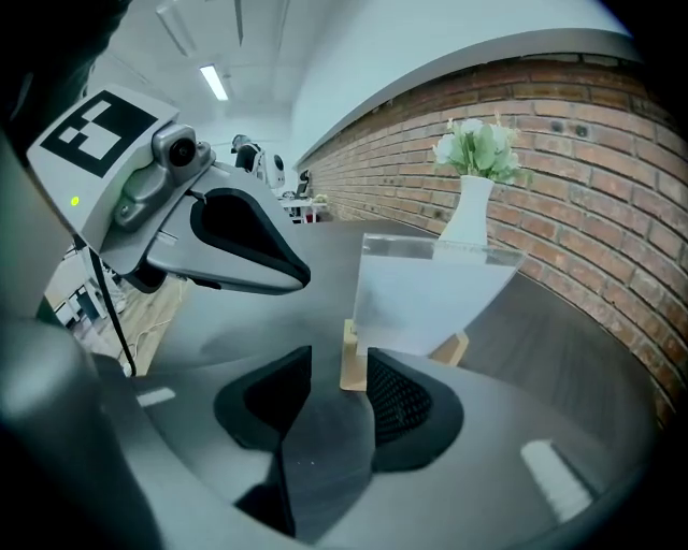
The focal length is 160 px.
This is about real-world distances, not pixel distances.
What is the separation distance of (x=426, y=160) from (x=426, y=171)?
0.164ft

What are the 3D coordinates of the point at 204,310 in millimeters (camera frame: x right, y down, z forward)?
(-211, 62, 204)

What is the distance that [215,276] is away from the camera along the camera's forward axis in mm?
82

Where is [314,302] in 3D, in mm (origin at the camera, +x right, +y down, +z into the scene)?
(-42, 49, 245)

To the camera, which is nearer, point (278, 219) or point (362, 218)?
point (278, 219)

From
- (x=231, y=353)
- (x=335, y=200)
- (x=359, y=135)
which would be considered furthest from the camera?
(x=335, y=200)

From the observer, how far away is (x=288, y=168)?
3381mm

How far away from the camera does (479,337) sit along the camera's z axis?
0.576 feet

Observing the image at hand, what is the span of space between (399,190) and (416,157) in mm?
192

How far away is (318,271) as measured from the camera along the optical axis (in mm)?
331

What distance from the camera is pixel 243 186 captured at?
101 millimetres

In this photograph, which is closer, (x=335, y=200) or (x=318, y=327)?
(x=318, y=327)

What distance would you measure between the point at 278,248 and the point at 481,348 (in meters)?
0.257

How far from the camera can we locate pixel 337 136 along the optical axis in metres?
1.333

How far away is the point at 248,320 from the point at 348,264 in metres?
0.229

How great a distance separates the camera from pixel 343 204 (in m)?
1.461

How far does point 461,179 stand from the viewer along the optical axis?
228 millimetres

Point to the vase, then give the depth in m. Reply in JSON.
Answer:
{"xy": [468, 212], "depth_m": 0.232}
